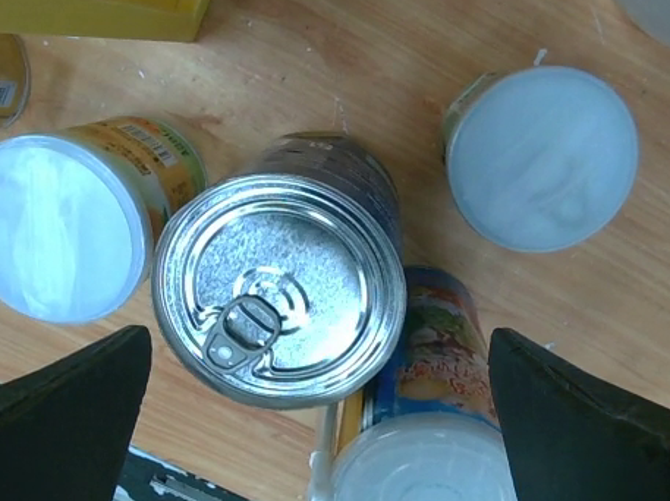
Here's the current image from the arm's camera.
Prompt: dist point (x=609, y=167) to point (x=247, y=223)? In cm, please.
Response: about 13.1 centimeters

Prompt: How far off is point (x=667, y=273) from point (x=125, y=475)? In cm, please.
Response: about 34.0 centimeters

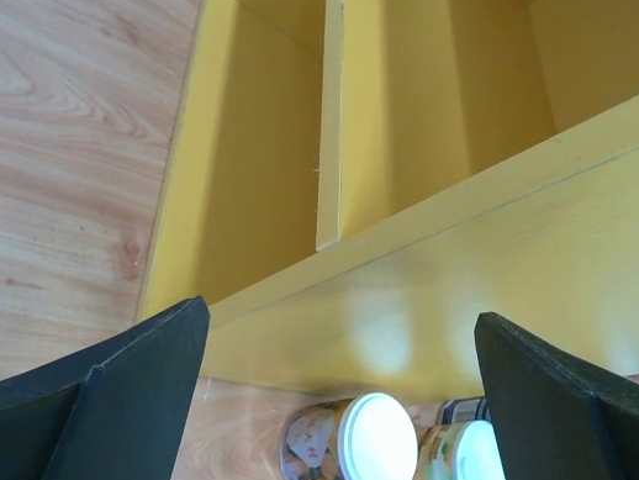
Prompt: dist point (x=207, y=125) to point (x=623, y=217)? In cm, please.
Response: about 31.5 centimeters

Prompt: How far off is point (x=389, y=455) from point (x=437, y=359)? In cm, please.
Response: about 7.3 centimeters

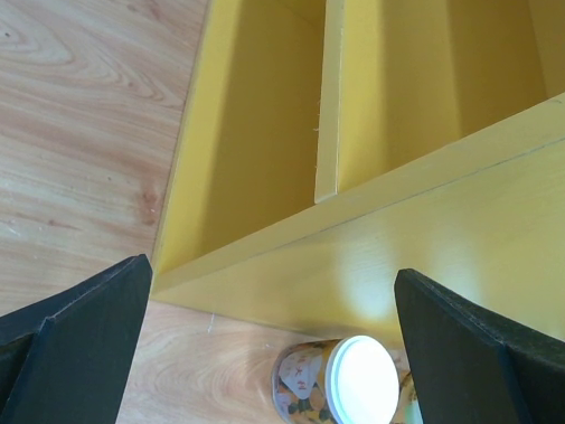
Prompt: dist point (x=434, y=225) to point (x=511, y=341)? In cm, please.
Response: about 7.3 centimeters

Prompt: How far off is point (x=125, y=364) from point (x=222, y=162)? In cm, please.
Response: about 25.0 centimeters

